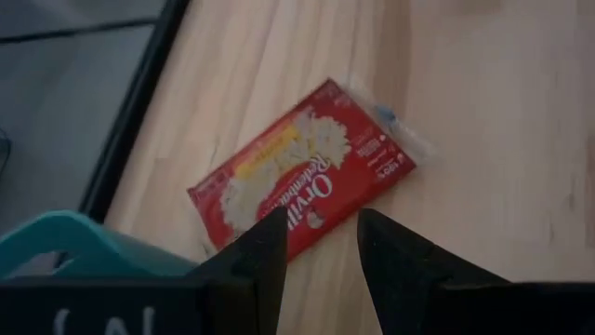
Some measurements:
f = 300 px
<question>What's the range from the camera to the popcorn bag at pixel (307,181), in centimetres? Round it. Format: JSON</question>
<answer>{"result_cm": 23}</answer>
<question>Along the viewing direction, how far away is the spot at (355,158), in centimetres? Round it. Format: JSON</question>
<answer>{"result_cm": 22}</answer>
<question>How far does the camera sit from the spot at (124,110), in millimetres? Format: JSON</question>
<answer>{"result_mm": 329}</answer>
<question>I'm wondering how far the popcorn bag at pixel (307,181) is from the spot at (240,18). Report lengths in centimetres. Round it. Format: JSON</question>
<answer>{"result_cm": 23}</answer>
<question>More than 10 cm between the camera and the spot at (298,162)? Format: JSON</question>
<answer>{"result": true}</answer>
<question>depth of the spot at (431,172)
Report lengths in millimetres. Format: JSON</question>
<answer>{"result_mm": 211}</answer>
